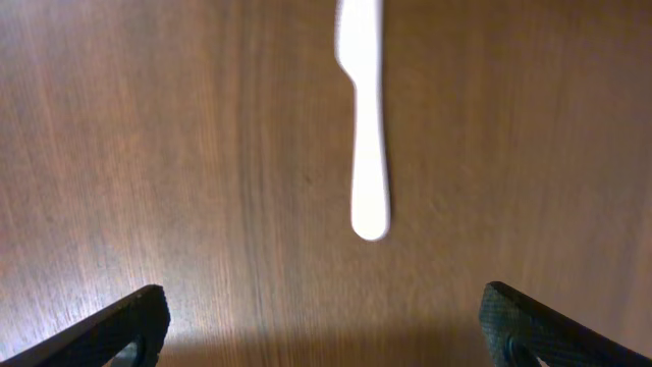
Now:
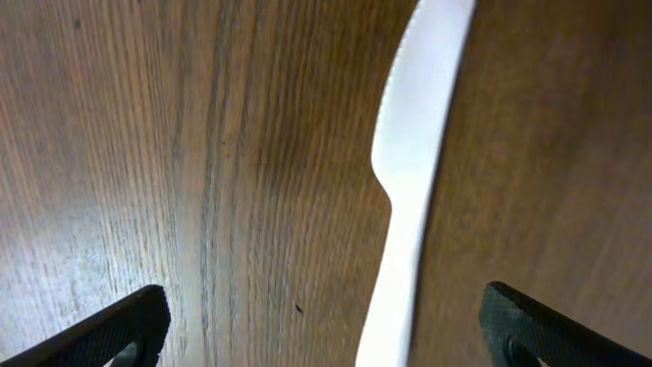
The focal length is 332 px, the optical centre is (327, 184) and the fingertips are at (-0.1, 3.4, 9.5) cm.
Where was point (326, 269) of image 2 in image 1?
[323, 144]
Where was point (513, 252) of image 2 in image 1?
[445, 118]
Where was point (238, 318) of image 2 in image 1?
[267, 194]
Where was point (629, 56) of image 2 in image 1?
out of view
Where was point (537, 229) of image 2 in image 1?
[457, 100]
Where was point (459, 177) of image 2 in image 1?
[397, 65]
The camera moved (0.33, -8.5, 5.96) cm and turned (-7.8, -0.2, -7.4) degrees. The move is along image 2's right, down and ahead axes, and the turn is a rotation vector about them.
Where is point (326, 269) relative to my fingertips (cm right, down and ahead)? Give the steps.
In image 1: (323, 144)
Lens distortion: small
Corrected for the turn = (323, 144) rotated by (7.8, 0.2, 7.4) degrees = (332, 97)
Parallax in y = 97 - 269 = -172 px
Pixels from centre = 97 - 184 = -87 px
Depth = (focal length × move down - pixels from centre × move ahead) / parallax = (332 × (-8.5) - (-87) × 5.96) / (-172) = (-2822 - (-518.52)) / (-172) = -2303.48 / (-172) = 13.4 cm
Right of the camera = (x - centre x) × depth / focal length = (326 - 327) × 13.4 / 332 = 0.0 cm
Down from the camera = (y - centre y) × depth / focal length = (269 - 184) × 13.4 / 332 = 3.4 cm
Offset = (right, down, depth) - fingertips = (0.0, 3.4, 13.4) - (-0.1, 3.4, 9.5) = (0.1, 0.0, 3.9) cm
Would the fingertips close on that exact spot? no
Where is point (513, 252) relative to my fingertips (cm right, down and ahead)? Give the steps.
In image 1: (445, 118)
Lens distortion: small
Corrected for the turn = (445, 118) rotated by (7.8, 0.2, 7.4) degrees = (461, 86)
Parallax in y = 86 - 252 = -166 px
Pixels from centre = 86 - 184 = -98 px
Depth = (focal length × move down - pixels from centre × move ahead) / parallax = (332 × (-8.5) - (-98) × 5.96) / (-166) = (-2822 - (-584.08)) / (-166) = -2237.92 / (-166) = 13.5 cm
Right of the camera = (x - centre x) × depth / focal length = (513 - 327) × 13.5 / 332 = 7.6 cm
Down from the camera = (y - centre y) × depth / focal length = (252 - 184) × 13.5 / 332 = 2.8 cm
Offset = (right, down, depth) - fingertips = (7.6, 2.8, 13.5) - (-0.1, 3.4, 9.5) = (7.7, -0.6, 4.0) cm
Would the fingertips close on that exact spot? no
